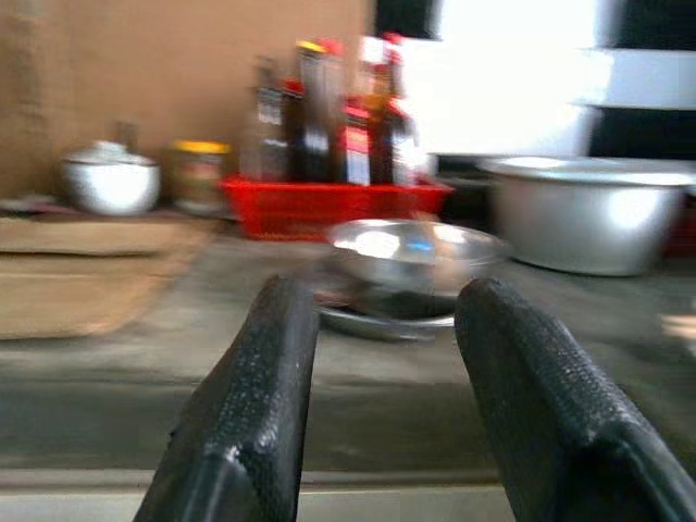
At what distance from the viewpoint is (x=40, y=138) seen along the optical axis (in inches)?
30.21

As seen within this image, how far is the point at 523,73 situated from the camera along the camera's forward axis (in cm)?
77.5

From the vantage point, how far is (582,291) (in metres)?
0.459

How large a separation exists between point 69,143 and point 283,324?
86.7 centimetres

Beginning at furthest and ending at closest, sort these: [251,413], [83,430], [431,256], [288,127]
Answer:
[288,127] > [431,256] > [83,430] > [251,413]

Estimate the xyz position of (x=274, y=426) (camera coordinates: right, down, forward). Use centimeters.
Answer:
(-0.9, 2.2, 5.7)

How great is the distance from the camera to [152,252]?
1.644 ft

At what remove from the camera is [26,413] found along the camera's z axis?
0.284 meters

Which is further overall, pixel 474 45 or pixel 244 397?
pixel 474 45

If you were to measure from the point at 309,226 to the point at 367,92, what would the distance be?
0.216 meters

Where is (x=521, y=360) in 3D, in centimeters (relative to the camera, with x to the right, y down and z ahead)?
(2.7, 1.6, 6.9)

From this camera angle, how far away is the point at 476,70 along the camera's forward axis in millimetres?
769

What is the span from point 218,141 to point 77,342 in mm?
525

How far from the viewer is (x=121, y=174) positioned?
0.680 meters

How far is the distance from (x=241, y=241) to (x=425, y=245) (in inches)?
11.55

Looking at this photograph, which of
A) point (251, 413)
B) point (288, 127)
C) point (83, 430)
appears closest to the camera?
point (251, 413)

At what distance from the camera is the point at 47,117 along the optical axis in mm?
757

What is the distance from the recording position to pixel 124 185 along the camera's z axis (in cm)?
68.8

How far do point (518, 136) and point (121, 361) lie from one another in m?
0.742

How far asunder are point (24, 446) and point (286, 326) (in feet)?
1.041

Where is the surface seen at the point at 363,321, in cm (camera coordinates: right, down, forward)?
(1.3, 4.8, 32.7)

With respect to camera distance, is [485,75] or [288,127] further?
[485,75]

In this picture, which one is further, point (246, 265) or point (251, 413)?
point (246, 265)
